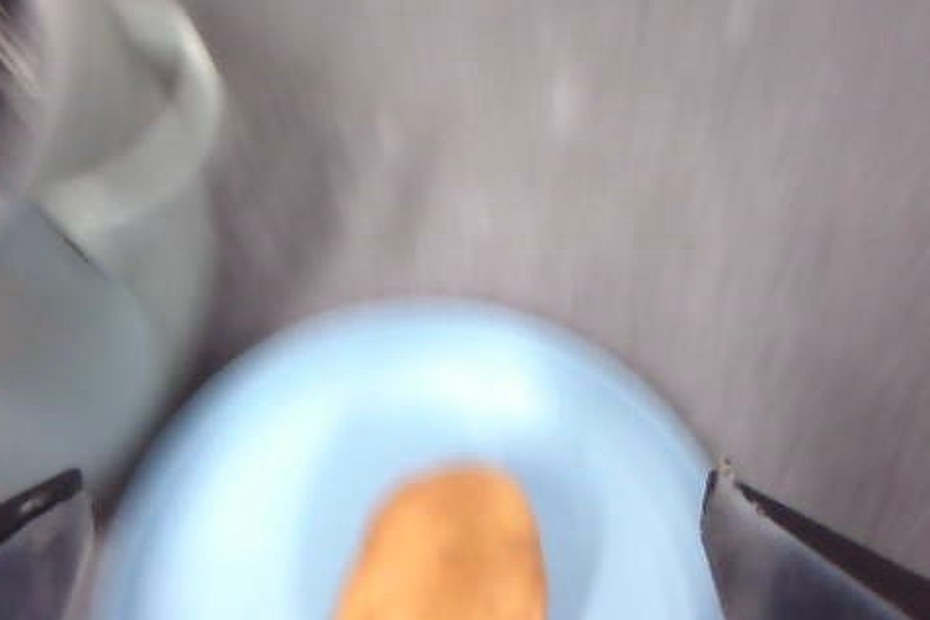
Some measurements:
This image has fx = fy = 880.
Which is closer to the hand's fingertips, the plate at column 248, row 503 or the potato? It's the potato that's closer.
